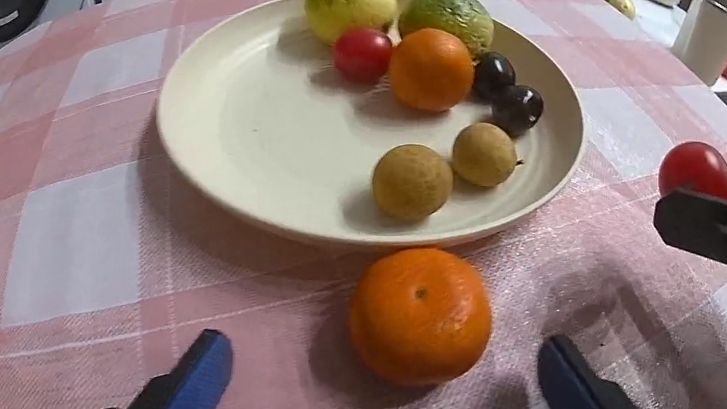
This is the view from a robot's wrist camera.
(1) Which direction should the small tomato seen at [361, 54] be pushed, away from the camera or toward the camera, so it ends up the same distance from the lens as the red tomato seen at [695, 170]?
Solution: toward the camera
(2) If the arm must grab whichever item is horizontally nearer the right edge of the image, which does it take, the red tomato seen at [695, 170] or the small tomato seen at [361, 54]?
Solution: the red tomato
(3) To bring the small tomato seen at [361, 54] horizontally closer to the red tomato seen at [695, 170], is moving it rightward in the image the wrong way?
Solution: no
